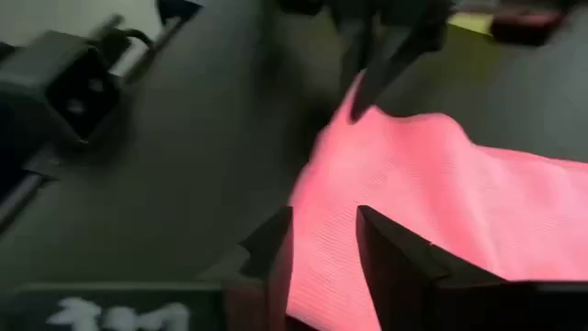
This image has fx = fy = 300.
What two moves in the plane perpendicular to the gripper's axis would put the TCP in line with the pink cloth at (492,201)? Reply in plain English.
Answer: It's 0.118 meters to the right and 0.033 meters down.
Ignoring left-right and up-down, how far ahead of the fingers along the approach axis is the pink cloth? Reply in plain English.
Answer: 0.077 meters.
